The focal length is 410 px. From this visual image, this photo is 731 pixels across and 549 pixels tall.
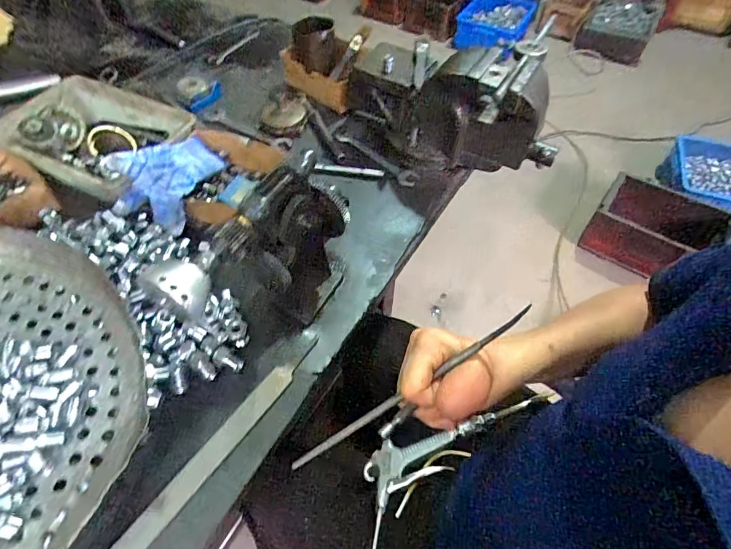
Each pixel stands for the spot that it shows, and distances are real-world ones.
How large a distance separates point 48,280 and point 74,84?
0.411 meters

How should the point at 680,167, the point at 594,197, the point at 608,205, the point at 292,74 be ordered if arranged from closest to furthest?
1. the point at 292,74
2. the point at 608,205
3. the point at 680,167
4. the point at 594,197

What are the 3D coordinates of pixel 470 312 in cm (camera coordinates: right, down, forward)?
(31.4, 11.5, 122.1)

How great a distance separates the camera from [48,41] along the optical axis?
87.3 centimetres

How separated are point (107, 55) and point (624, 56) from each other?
7.613 ft

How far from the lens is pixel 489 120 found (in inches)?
23.41

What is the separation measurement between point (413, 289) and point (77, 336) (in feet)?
3.000

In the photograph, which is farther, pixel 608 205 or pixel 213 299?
pixel 608 205

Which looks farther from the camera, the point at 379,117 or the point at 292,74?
the point at 292,74

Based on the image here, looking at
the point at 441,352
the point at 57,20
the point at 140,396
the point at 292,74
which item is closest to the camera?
the point at 441,352

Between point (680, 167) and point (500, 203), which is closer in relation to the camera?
point (500, 203)

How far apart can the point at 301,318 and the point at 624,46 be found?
7.931ft

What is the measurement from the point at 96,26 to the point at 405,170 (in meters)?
0.722

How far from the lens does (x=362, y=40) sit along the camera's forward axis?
0.761 meters

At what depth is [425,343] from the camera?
0.988ft

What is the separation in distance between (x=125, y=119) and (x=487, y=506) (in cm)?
76.4

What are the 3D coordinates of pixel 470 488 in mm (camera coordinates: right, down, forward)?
(121, 247, 473)

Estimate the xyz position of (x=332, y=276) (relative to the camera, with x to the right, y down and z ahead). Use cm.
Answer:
(-4.1, 0.2, 52.0)

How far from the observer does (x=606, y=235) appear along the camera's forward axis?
129.1 centimetres

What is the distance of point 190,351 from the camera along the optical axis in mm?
438

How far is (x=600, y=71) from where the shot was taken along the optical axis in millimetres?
2013

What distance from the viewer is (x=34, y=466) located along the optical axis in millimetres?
335

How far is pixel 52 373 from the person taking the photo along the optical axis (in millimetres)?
379
